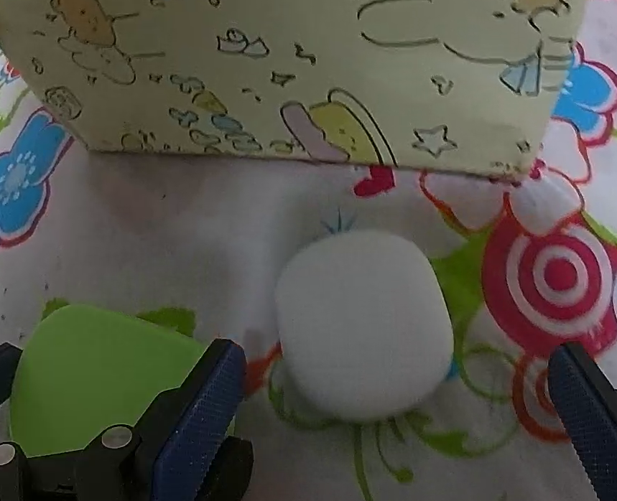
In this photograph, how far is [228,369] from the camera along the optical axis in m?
0.108

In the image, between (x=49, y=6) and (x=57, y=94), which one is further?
(x=57, y=94)

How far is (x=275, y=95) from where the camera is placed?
0.414 ft

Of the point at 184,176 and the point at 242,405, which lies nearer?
the point at 242,405

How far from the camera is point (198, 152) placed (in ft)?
0.550

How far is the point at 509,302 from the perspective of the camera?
0.125 metres

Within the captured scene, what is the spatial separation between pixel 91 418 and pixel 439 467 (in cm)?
10.8

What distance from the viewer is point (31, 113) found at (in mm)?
226

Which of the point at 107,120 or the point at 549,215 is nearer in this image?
the point at 549,215

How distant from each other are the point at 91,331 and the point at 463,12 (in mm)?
145

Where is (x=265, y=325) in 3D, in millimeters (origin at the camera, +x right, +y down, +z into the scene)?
(-14, 24, 139)

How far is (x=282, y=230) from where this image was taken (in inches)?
6.01

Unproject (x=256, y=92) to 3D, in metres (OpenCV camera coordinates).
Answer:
(-0.017, -0.047, 0.126)

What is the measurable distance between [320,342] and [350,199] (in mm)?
58

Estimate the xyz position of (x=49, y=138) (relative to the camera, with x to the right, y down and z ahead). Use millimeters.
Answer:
(-145, -57, 207)

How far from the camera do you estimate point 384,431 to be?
11.7 cm

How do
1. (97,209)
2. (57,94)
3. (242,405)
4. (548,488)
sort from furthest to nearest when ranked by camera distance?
(97,209), (57,94), (242,405), (548,488)

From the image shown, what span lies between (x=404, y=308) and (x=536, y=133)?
6.5 centimetres

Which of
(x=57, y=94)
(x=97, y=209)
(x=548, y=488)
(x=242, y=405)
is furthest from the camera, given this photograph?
(x=97, y=209)

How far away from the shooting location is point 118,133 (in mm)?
167

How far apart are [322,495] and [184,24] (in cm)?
13.4

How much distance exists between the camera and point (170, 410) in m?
0.089

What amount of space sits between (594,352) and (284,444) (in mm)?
97
